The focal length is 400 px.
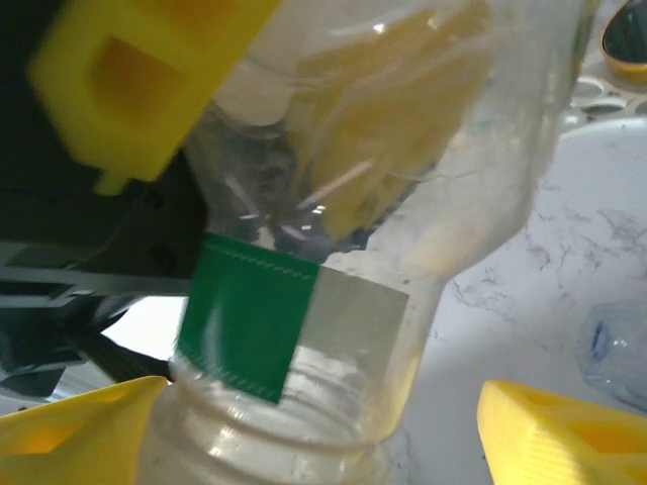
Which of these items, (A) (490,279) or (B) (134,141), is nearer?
(B) (134,141)

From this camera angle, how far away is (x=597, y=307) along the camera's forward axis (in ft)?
0.829

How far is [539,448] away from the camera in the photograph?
0.068 meters

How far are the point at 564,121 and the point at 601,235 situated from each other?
13.0cm

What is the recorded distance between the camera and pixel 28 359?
11.0 centimetres

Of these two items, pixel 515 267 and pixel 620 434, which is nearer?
pixel 620 434

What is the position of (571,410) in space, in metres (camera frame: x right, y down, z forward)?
(0.047, 0.031, 0.075)

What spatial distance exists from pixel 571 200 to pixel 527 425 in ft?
0.976

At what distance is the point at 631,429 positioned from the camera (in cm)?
6.9

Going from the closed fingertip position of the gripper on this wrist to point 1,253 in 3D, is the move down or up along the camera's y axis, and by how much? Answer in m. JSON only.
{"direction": "up", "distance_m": 0.035}

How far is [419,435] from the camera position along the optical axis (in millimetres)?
284

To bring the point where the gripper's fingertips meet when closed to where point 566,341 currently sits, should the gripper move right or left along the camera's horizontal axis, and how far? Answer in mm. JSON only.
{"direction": "right", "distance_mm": 156}

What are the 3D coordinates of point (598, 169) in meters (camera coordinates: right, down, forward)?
(0.219, -0.061, 0.312)

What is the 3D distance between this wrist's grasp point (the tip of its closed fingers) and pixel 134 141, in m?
0.072

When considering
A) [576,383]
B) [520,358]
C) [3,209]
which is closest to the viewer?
[3,209]

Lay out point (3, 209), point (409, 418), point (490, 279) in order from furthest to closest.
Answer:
1. point (490, 279)
2. point (409, 418)
3. point (3, 209)

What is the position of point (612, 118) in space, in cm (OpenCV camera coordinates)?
(23.6, -10.4, 32.2)

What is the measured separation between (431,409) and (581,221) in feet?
0.590

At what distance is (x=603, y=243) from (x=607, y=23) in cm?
27.9

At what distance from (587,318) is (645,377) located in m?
0.050

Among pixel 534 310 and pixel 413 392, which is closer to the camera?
pixel 534 310

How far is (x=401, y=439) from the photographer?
0.292 meters

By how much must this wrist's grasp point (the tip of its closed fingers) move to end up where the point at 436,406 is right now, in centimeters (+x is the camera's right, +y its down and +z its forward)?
(8.2, 8.1, 19.6)

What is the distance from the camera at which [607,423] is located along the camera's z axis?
7.1 cm

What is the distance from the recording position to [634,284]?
0.808 ft

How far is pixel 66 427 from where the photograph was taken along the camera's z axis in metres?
0.071
